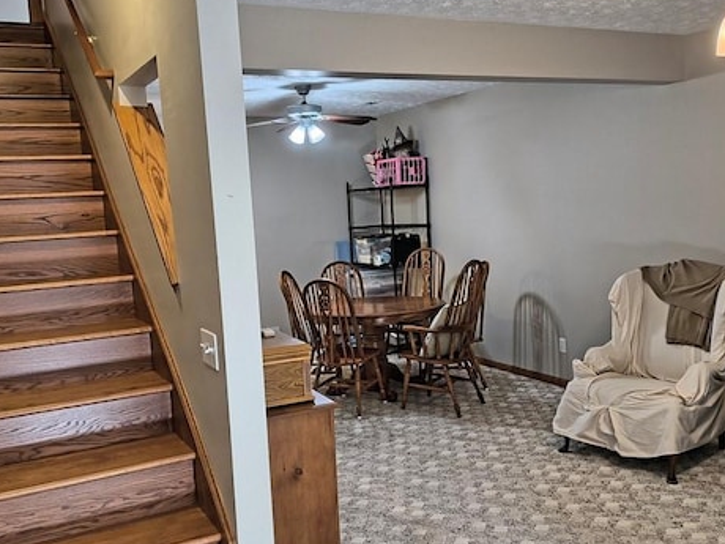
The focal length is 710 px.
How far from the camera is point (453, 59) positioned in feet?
11.6

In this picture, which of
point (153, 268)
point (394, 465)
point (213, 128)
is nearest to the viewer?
point (213, 128)

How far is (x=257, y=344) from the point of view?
1992 millimetres

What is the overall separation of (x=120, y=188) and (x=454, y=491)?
84.3 inches

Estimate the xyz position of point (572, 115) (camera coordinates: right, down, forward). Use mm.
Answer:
(1480, -1101, 5130)

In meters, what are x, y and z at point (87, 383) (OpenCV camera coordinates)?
(-0.99, 0.40, 2.51)

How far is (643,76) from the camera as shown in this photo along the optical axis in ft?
13.7

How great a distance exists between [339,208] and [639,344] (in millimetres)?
3911

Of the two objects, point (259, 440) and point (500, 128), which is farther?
point (500, 128)

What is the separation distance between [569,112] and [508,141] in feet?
2.16

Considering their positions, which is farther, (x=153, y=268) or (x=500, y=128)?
(x=500, y=128)

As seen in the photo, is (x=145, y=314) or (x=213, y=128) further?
(x=145, y=314)

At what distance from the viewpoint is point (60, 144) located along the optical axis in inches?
138

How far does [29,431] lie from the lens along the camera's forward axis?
2.30 m

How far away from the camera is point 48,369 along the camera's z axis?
2.55 meters

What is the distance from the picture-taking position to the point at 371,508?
3.36 metres

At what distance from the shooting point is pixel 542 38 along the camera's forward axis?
379 centimetres

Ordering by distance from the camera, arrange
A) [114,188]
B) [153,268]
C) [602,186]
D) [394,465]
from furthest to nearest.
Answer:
[602,186] > [394,465] > [114,188] > [153,268]

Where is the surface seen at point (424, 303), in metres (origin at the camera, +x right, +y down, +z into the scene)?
(0.47, 0.24, 5.50)

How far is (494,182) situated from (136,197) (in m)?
3.77

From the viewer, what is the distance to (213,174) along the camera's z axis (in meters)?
1.90

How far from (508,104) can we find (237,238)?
4204 millimetres

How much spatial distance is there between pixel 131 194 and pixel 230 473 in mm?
1303
